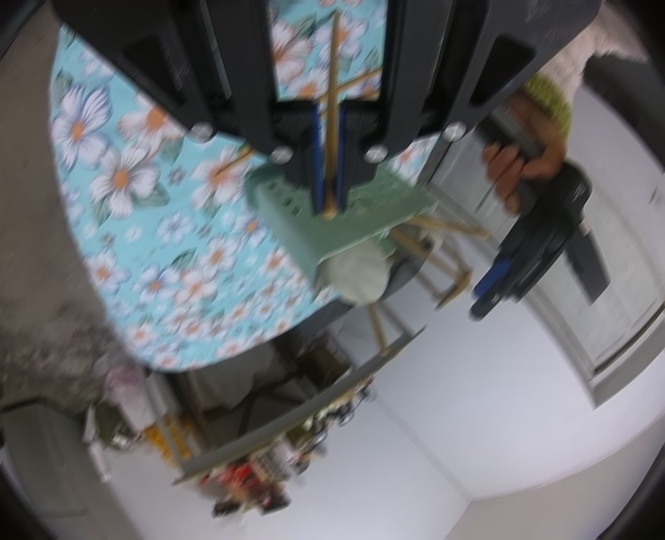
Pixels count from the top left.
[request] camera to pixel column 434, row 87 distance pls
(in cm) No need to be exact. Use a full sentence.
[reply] The camera sees pixel column 434, row 87 at a depth of 6 cm.
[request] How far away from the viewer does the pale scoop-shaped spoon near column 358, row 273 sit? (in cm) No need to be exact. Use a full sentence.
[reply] The pale scoop-shaped spoon near column 358, row 273 has a depth from the camera of 23 cm.
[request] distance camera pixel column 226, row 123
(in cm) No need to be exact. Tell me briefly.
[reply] The camera depth at pixel column 226, row 123 is 7 cm.
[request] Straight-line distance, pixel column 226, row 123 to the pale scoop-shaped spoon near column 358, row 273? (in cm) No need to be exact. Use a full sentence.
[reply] Measured in 3D, the distance from pixel column 226, row 123 to the pale scoop-shaped spoon near column 358, row 273 is 18 cm.
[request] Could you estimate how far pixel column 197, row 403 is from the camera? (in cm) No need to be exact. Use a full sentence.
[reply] Pixel column 197, row 403 has a depth from the camera of 114 cm.
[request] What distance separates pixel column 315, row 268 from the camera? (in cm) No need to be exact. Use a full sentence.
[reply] Pixel column 315, row 268 appears at a camera distance of 22 cm.
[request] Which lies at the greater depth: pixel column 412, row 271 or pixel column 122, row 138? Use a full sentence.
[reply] When pixel column 412, row 271 and pixel column 122, row 138 are compared by camera distance, the farther is pixel column 412, row 271.
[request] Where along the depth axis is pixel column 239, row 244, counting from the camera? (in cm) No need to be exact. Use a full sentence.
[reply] The range from the camera to pixel column 239, row 244 is 33 cm.
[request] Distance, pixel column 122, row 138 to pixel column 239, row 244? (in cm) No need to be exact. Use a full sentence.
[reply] The distance from pixel column 122, row 138 to pixel column 239, row 244 is 21 cm.
